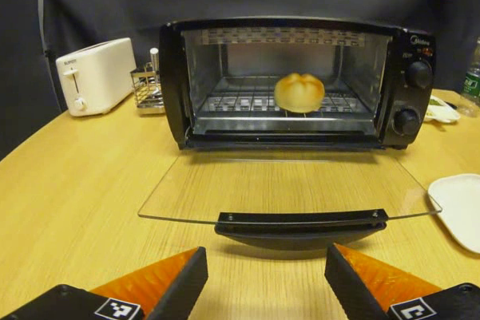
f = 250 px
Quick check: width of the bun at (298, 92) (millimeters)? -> About 66 millimeters.
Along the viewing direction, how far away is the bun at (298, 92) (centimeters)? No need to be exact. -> Approximately 32 centimeters.
